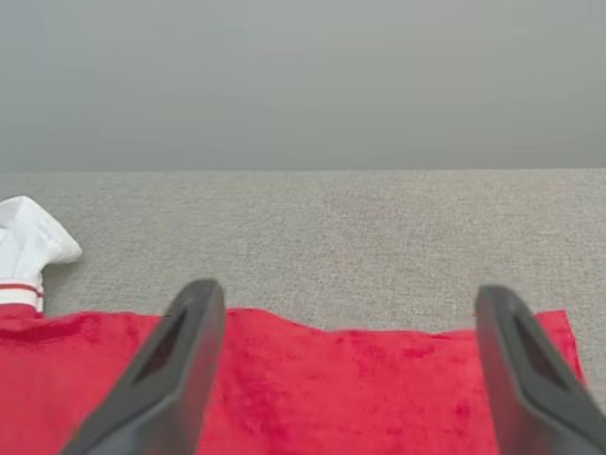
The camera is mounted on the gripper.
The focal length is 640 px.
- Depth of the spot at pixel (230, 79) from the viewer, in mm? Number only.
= 677
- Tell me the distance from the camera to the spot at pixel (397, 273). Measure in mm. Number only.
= 347
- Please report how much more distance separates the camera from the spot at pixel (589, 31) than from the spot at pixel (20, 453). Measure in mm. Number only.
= 275
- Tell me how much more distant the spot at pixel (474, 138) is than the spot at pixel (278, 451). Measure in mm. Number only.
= 381
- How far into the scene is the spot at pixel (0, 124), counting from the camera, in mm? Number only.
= 812
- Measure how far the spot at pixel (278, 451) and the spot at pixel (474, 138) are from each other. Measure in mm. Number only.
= 459
